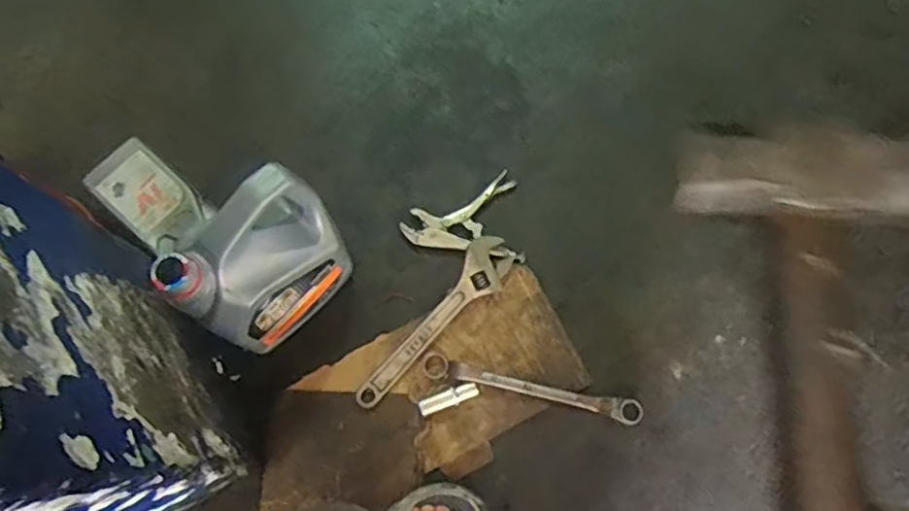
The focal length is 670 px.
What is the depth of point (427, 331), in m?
0.901
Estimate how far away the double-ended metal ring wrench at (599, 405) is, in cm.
89.0
